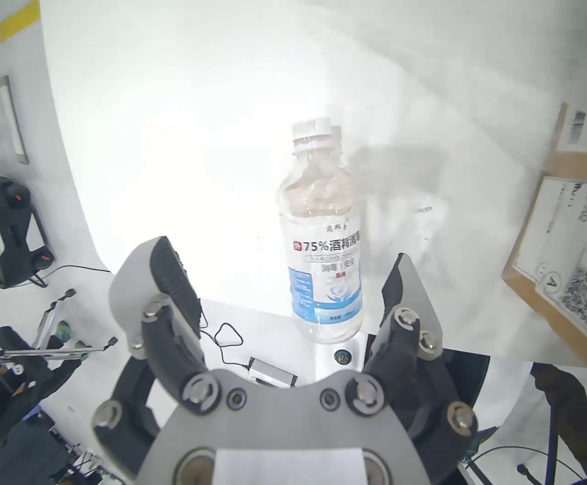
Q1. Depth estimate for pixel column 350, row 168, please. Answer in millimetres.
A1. 189 mm

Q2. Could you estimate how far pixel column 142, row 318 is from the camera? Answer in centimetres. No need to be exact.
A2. 7 cm

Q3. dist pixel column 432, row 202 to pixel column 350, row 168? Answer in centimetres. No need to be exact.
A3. 7 cm

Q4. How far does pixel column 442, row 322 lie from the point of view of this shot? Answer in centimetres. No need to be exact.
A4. 22 cm

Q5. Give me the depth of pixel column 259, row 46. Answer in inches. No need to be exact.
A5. 7 in

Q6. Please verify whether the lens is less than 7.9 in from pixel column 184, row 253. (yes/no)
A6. no

